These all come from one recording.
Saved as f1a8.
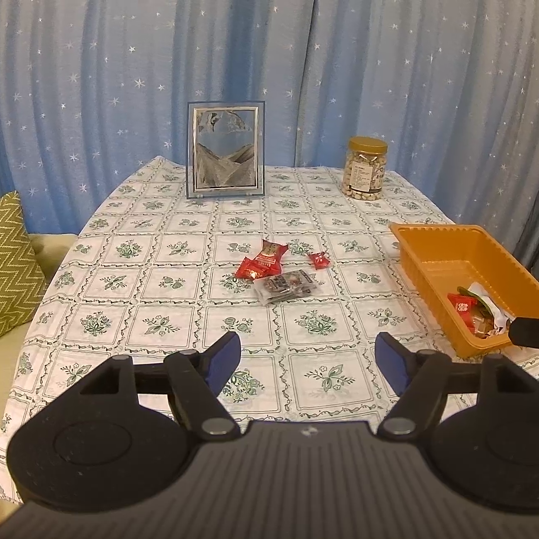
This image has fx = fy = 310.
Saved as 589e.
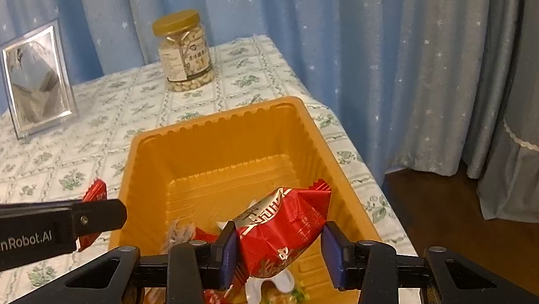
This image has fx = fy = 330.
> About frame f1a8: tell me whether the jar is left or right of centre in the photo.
right
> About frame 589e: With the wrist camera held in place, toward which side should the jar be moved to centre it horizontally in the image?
right
